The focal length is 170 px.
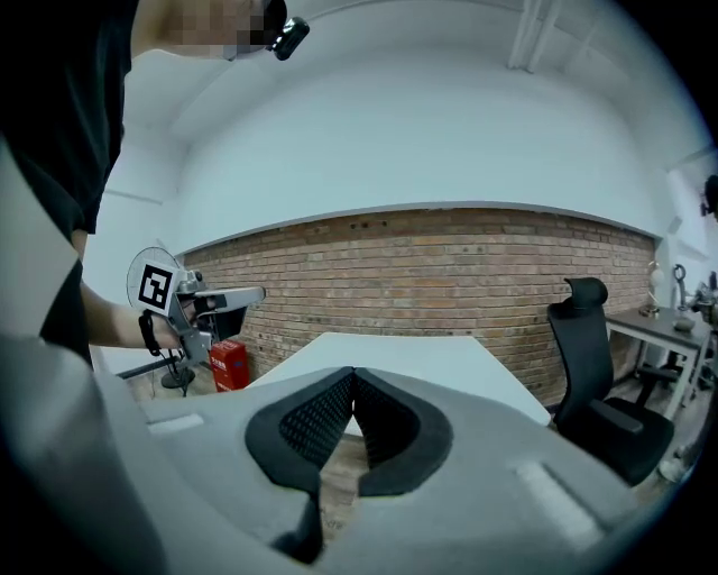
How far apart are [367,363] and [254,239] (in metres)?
1.28

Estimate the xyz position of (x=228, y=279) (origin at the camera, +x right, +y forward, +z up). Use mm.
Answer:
(-1207, 1368, 66)

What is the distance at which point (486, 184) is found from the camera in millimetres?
643

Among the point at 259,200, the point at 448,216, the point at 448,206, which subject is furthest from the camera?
the point at 259,200

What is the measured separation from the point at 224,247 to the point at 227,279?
30.9cm

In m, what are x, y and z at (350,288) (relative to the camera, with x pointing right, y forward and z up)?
(-0.040, 1.006, -0.011)

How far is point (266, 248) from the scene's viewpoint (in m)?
1.20

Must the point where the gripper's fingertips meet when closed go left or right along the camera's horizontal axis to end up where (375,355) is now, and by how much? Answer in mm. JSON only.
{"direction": "right", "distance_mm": 83}

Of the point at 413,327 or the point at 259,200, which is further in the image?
the point at 259,200

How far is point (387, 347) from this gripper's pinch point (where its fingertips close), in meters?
0.72

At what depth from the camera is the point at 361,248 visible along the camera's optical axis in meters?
0.98

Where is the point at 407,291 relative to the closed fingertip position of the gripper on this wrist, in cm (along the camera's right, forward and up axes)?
(28.3, 80.2, 2.4)

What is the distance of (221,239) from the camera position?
1217 mm

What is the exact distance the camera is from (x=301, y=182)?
932 millimetres

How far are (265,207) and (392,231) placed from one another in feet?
2.84

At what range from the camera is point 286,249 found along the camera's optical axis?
1141mm

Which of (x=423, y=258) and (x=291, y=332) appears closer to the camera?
(x=423, y=258)

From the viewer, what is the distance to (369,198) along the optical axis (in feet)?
2.68

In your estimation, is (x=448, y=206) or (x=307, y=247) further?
(x=307, y=247)

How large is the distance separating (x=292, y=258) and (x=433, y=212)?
94.1cm

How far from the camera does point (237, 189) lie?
1117mm

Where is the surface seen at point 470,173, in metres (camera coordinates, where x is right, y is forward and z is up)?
(0.565, 0.662, 0.562)

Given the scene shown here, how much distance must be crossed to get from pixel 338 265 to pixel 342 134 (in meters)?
0.84

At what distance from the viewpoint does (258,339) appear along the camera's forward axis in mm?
1262

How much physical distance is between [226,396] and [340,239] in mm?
1013

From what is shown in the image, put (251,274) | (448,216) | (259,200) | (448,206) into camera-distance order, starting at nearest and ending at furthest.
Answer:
(448,206) → (448,216) → (259,200) → (251,274)

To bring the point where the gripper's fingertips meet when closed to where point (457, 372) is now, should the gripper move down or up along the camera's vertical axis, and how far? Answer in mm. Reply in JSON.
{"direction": "down", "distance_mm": 246}
